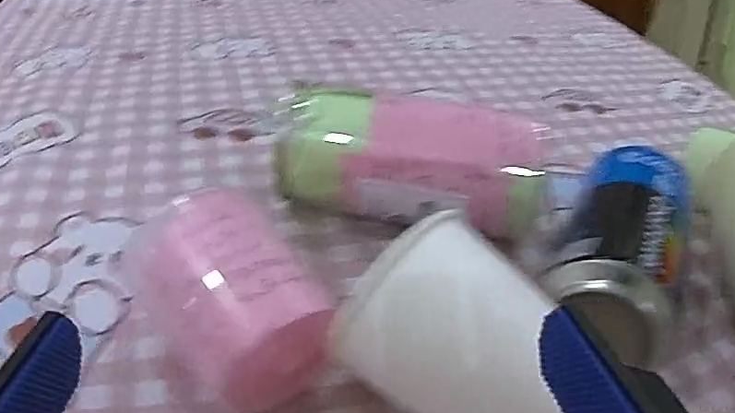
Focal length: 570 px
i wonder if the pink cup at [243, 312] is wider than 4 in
No
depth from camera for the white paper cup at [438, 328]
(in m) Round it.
The depth is 0.17 m.
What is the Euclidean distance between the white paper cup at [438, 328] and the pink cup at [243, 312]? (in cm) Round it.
About 6 cm, straight-line.
